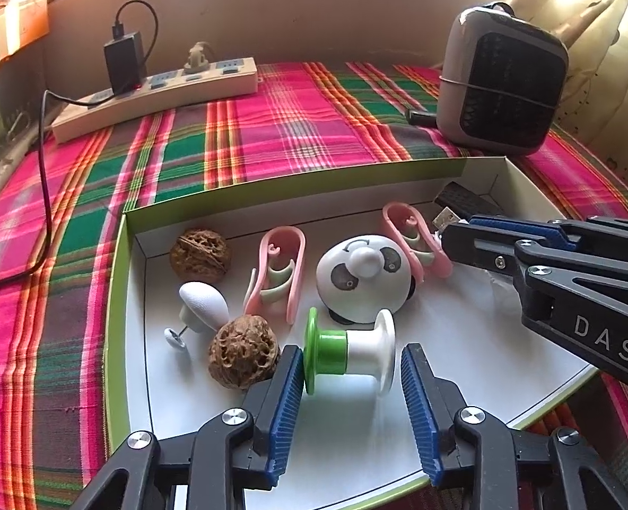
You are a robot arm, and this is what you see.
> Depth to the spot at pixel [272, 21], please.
around 41.1 cm
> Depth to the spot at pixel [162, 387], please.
around 12.2 cm
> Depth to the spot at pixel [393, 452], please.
around 10.8 cm
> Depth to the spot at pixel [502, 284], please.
around 16.1 cm
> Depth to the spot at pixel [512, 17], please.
around 18.0 cm
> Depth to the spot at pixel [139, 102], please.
around 29.2 cm
